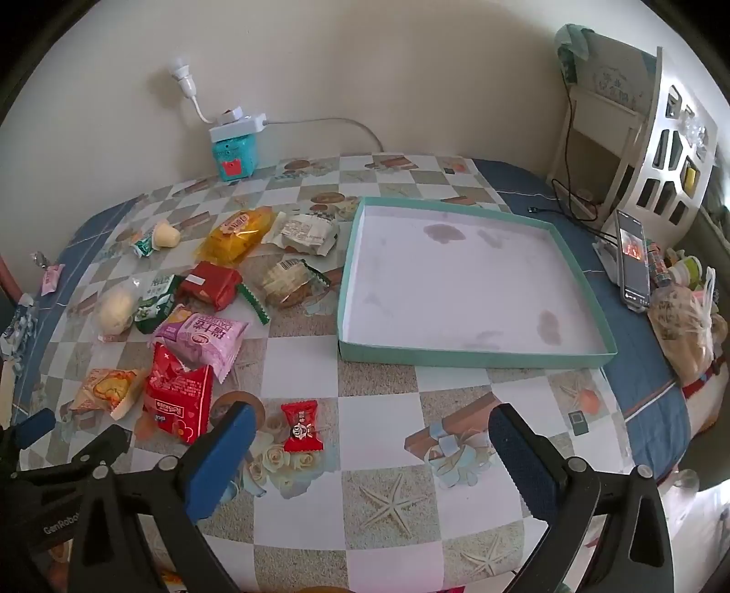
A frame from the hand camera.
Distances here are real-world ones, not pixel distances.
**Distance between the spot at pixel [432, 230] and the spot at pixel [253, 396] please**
The distance is about 11.5 inches.

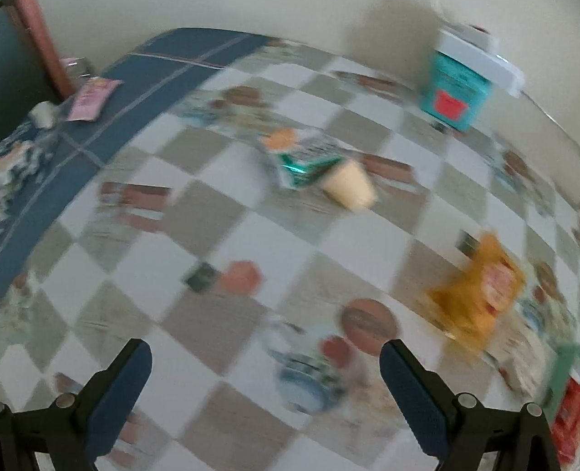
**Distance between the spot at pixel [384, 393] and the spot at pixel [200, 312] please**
The distance is about 5.8 inches.

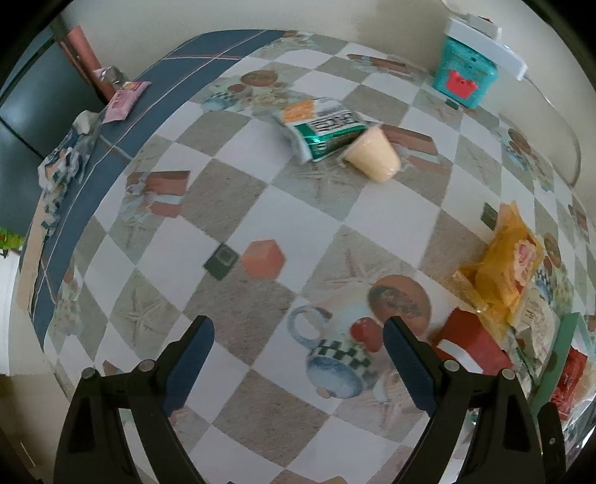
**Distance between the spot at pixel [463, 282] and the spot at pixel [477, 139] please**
The distance is about 7.6 inches.

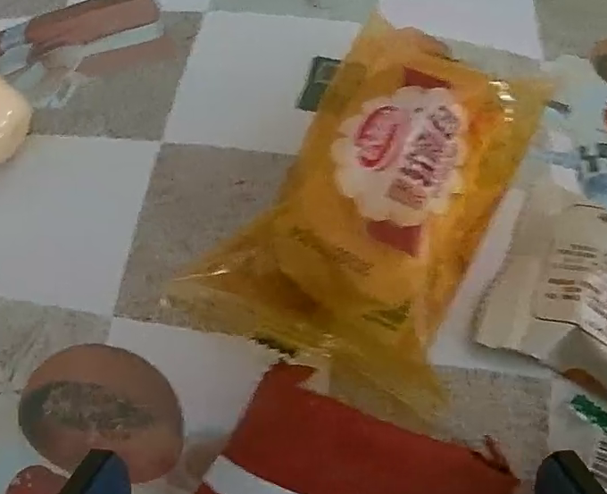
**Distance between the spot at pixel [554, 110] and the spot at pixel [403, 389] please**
The distance is about 4.7 inches.

